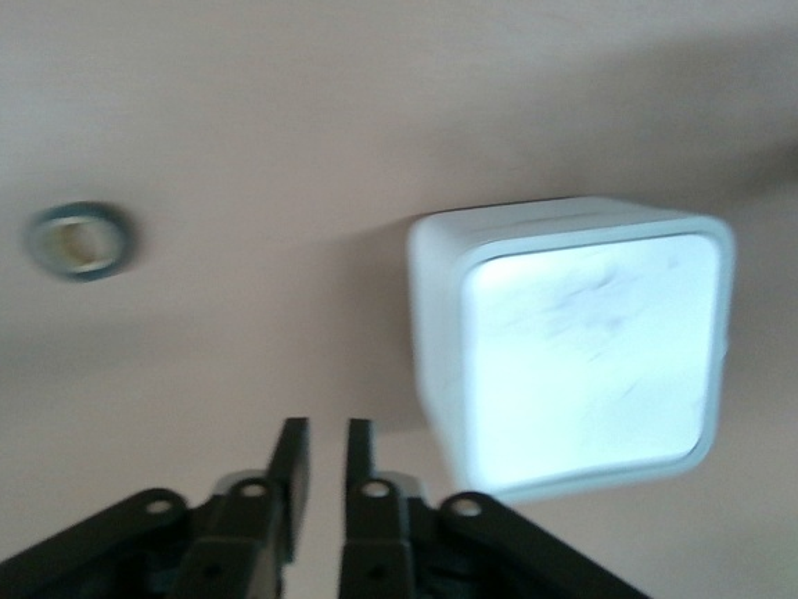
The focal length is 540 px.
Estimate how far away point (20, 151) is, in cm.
32.2
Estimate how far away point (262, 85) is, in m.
0.328
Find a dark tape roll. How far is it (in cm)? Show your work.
Pixel: (81, 239)
Edges: (22, 242), (136, 242)
Size in pixels = 136 − 22 = 114 px
True size ≈ 7.0 cm
Depth = focal length × true size / size in pixels = 540 × 7.0 / 114 = 33.2 cm
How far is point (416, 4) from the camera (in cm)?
32.6
